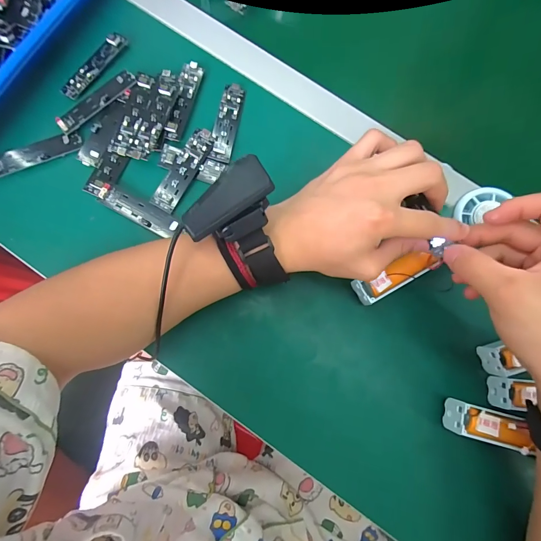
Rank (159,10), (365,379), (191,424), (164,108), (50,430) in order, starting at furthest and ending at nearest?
(191,424)
(159,10)
(164,108)
(365,379)
(50,430)

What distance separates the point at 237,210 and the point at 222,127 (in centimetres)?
16.3

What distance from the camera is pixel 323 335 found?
1.047 ft

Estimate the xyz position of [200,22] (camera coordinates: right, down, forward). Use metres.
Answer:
(-0.081, -0.286, 0.379)

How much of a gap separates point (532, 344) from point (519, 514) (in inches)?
6.65

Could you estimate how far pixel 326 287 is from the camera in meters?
0.318

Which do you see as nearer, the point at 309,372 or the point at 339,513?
the point at 309,372

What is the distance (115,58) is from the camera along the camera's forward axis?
0.363 m

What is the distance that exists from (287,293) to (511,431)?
21.5 cm

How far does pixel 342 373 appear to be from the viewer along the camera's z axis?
1.031 ft

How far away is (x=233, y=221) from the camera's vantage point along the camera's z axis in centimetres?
23.6

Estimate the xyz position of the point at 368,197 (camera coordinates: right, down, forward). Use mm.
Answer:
(69, -51, 231)

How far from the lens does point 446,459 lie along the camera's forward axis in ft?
0.963

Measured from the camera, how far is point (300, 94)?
1.212 ft

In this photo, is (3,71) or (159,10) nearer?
(3,71)

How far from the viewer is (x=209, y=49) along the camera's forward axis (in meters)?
0.372

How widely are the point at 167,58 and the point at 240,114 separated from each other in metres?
0.104

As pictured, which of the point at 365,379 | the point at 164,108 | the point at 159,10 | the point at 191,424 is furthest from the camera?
the point at 191,424

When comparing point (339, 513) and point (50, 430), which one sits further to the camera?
point (339, 513)

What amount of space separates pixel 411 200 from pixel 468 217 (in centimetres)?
5.5

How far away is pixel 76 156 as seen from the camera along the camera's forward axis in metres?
0.341

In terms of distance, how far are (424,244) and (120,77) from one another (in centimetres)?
34.7

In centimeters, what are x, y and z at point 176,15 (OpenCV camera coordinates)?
(-10.9, -29.7, 38.1)
